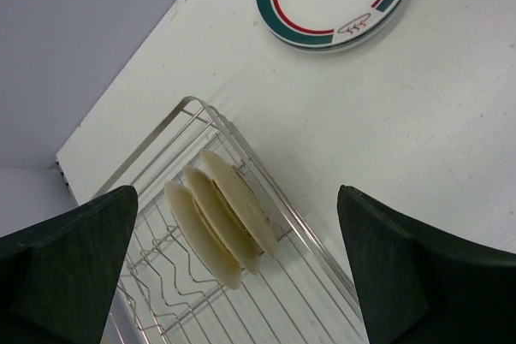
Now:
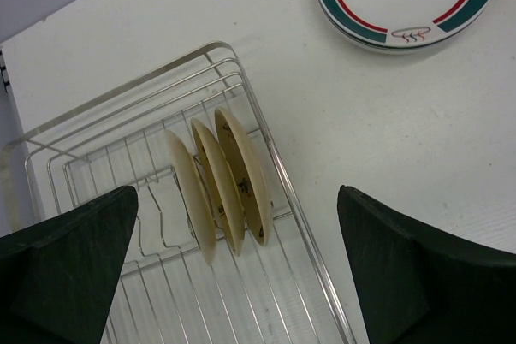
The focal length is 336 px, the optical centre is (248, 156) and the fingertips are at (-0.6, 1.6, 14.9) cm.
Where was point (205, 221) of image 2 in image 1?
[216, 253]
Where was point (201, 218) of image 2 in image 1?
[209, 252]
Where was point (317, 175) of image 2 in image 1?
[319, 180]
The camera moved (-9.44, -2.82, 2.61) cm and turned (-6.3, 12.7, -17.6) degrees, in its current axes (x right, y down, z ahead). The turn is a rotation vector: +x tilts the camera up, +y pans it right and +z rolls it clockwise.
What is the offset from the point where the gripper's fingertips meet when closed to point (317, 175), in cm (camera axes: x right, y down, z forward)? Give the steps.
Match in image 1: (319, 180)
Lens distortion: small
Without the rotation = (319, 180) rotated by (6.3, -12.7, 17.6) degrees = (240, 152)
Parallax in x = 240 - 317 = -77 px
Pixels from centre = 240 - 248 = -8 px
Depth = (focal length * move right - pixels from centre * move ahead) / parallax = (336 * (-9.44) - (-8) * 2.61) / (-77) = (-3171.84 - (-20.88)) / (-77) = -3150.96 / (-77) = 40.9 cm
Right of the camera = (x - centre x) * depth / focal length = (317 - 248) * 40.9 / 336 = 8.4 cm
Down from the camera = (y - centre y) * depth / focal length = (175 - 156) * 40.9 / 336 = 2.3 cm
From the fingertips = (right, down, depth) - fingertips = (8.4, 2.3, 40.9) - (-0.6, 1.6, 14.9) = (9.0, 0.7, 26.0) cm
Would the fingertips close on that exact spot? no
